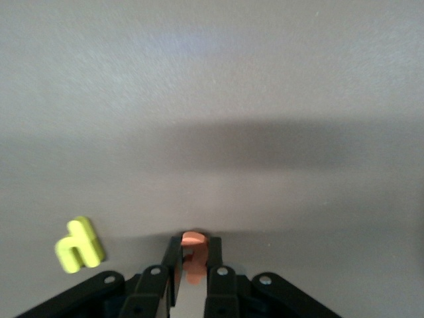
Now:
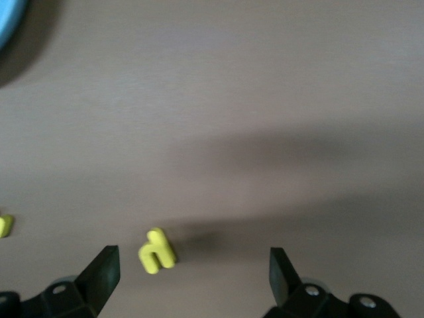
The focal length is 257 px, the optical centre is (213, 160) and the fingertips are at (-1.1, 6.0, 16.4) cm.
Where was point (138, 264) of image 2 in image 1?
[54, 260]
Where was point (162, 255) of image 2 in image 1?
[86, 251]
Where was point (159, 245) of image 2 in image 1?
[83, 239]
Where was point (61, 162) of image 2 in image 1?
out of view
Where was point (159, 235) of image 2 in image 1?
[85, 226]
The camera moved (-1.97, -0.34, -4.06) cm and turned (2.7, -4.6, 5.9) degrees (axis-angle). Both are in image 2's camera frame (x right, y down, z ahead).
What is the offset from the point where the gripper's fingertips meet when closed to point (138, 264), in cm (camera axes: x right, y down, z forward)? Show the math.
Same point in image 1: (54, 260)
Lens distortion: small
With the camera's turn undone = (54, 260) rotated by (-2.7, 4.6, -5.9) degrees = (90, 284)
Shift in x = 90 − 138 = -48 px
Pixels from centre = 90 − 213 = -123 px
Depth = (focal length × move right − pixels from centre × move ahead) / shift = (257 × (-1.97) − (-123) × (-4.06)) / (-48) = (-506.29 − 499.38) / (-48) = -1005.67 / (-48) = 21.0 cm
Right of the camera ≈ -6.3 cm
Down from the camera ≈ 8.6 cm
Offset = (right, down, depth) − fingertips = (-6.3, 8.6, 21.0) − (-1.1, 6.0, 16.4) = (-5.2, 2.6, 4.6) cm
Between the fingers? no
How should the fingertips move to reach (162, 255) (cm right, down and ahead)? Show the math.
Same point in image 1: (86, 251)
Lens distortion: small
With the camera's turn undone = (86, 251) rotated by (-2.7, 4.6, -5.9) degrees = (119, 273)
Shift in x = 119 − 162 = -43 px
Pixels from centre = 119 − 213 = -94 px
Depth = (focal length × move right − pixels from centre × move ahead) / shift = (257 × (-1.97) − (-94) × (-4.06)) / (-43) = (-506.29 − 381.64) / (-43) = -887.93 / (-43) = 20.6 cm
Right of the camera = (x − centre x) × depth / focal length = (162 − 213) × 20.6 / 257 = -4.1 cm
Down from the camera = (y − centre y) × depth / focal length = (255 − 160) × 20.6 / 257 = 7.6 cm
Offset = (right, down, depth) − fingertips = (-4.1, 7.6, 20.6) − (-1.1, 6.0, 16.4) = (-3.0, 1.6, 4.2) cm
Between the fingers? no
